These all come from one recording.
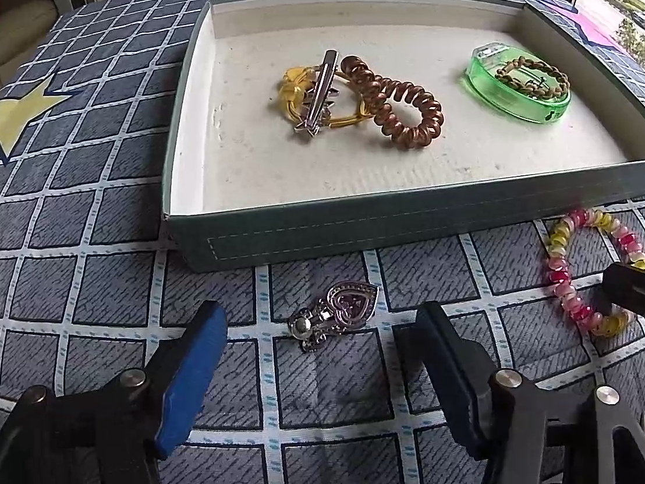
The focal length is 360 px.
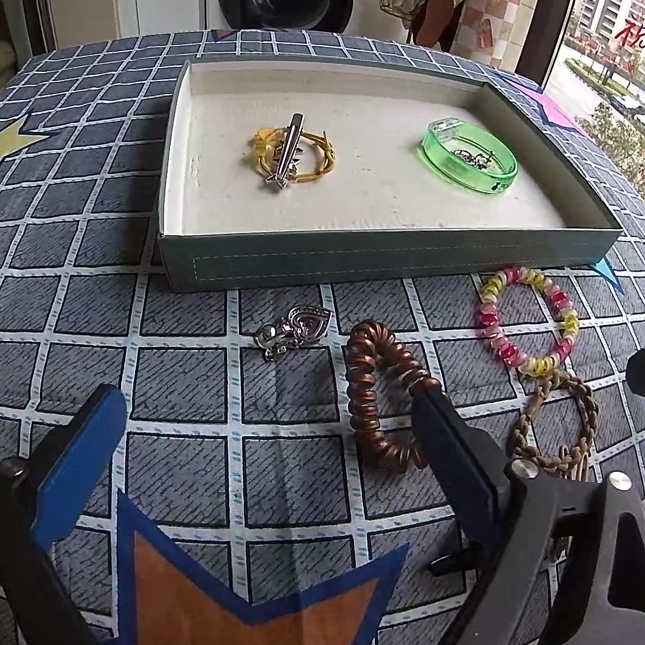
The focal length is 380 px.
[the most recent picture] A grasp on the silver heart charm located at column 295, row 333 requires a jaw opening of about 0.016 meters.
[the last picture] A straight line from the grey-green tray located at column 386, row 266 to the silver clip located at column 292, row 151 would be 0.095 meters long.
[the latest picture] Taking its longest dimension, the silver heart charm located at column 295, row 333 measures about 0.034 meters.
